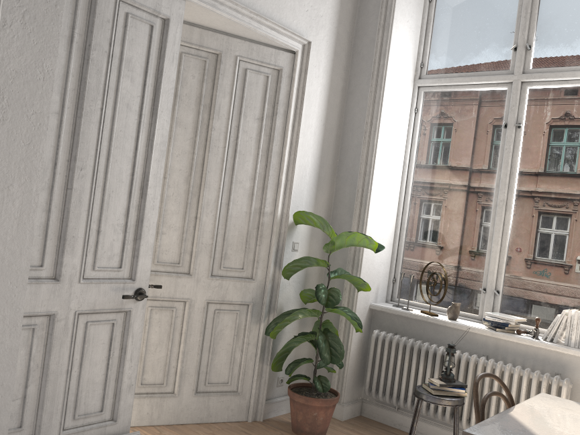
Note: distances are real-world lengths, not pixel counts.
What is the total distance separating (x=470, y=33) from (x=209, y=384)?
11.5 ft

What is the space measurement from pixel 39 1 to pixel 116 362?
205cm

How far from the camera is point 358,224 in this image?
15.9 feet

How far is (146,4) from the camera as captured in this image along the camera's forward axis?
3.45 m

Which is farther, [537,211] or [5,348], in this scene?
[537,211]

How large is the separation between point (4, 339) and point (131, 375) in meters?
0.88

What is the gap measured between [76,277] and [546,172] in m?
3.38

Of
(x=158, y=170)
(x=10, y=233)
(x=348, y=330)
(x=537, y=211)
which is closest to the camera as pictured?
(x=10, y=233)

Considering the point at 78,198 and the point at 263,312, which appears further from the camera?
the point at 263,312

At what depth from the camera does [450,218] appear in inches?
194

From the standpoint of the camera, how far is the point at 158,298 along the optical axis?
412cm

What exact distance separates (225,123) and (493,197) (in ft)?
7.11

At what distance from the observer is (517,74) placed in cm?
461

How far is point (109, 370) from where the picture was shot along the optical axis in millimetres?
3523

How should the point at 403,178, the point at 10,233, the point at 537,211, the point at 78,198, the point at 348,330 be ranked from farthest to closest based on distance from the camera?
the point at 403,178 → the point at 348,330 → the point at 537,211 → the point at 78,198 → the point at 10,233

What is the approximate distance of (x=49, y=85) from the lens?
3034mm

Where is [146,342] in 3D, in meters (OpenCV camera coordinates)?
(-1.00, 0.87, 4.12)

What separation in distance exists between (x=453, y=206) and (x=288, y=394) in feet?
6.60

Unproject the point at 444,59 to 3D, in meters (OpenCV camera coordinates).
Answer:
(1.32, -1.35, 5.06)

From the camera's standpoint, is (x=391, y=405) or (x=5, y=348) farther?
(x=391, y=405)

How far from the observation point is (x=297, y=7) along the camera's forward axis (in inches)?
175

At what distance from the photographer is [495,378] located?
3037 millimetres

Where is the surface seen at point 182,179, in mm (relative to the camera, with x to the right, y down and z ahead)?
(-756, -267, 4178)
